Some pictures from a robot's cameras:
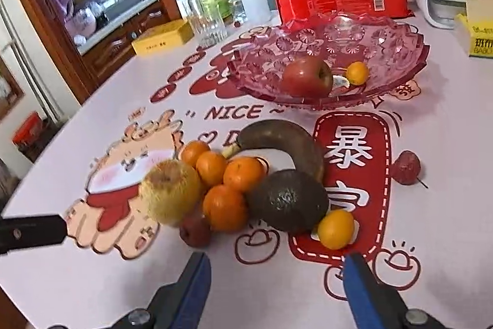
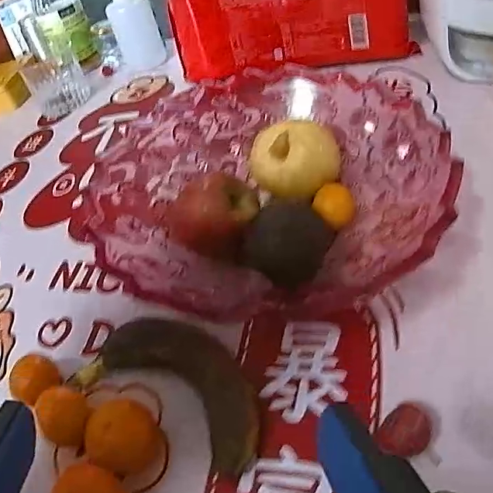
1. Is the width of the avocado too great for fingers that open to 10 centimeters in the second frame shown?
No
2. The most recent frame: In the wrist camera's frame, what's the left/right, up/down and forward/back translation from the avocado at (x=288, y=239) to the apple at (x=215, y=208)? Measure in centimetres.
Left by 4.1 centimeters / up by 2.5 centimeters / forward by 4.0 centimeters
